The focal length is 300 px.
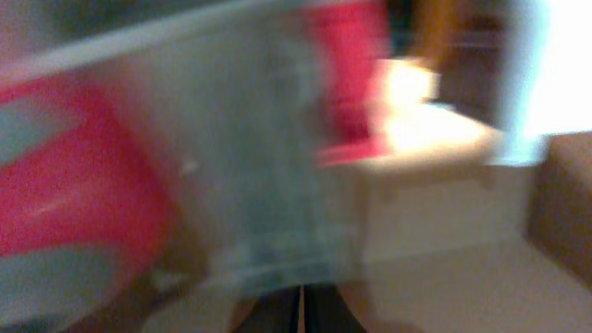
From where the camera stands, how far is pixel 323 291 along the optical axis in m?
0.070
